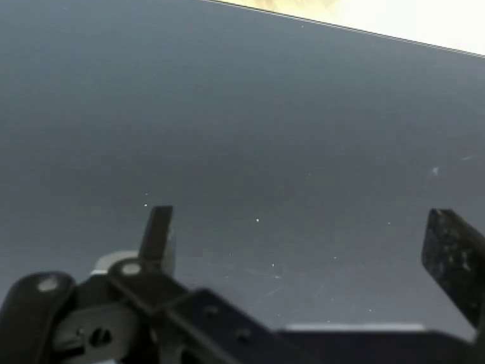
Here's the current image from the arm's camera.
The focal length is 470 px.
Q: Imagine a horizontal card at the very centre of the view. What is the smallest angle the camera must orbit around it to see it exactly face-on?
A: 24 degrees
